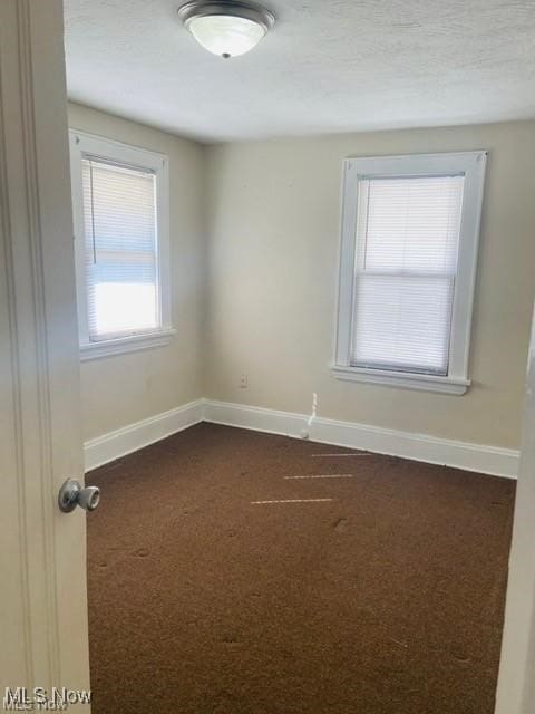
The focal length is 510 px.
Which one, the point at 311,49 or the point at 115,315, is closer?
the point at 311,49

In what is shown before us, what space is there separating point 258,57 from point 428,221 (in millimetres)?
1806

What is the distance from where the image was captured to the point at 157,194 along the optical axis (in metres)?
3.88

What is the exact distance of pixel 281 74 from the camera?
2527mm

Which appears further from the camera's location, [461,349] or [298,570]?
[461,349]

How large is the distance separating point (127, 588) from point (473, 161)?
332 centimetres

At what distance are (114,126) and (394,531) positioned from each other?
3.15m

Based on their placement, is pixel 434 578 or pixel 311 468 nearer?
pixel 434 578

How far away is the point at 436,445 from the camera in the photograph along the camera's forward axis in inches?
150

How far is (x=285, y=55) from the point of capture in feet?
7.48

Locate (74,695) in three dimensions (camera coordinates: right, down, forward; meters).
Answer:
(-0.43, 0.75, 1.12)

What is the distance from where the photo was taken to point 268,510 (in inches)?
121

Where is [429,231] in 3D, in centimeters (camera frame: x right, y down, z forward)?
(116, -90, 362)

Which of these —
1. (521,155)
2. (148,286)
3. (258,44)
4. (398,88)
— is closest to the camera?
(258,44)

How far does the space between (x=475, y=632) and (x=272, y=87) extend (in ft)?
9.19

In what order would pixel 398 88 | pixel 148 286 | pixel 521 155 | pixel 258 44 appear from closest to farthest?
1. pixel 258 44
2. pixel 398 88
3. pixel 521 155
4. pixel 148 286

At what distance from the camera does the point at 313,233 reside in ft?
13.1

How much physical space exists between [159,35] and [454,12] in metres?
1.16

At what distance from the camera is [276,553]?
104 inches

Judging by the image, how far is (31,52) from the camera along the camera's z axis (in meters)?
0.88

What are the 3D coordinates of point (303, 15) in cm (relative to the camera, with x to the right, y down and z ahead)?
(14, -128, 190)

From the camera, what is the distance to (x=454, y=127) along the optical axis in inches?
137

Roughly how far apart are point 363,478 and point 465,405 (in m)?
0.92
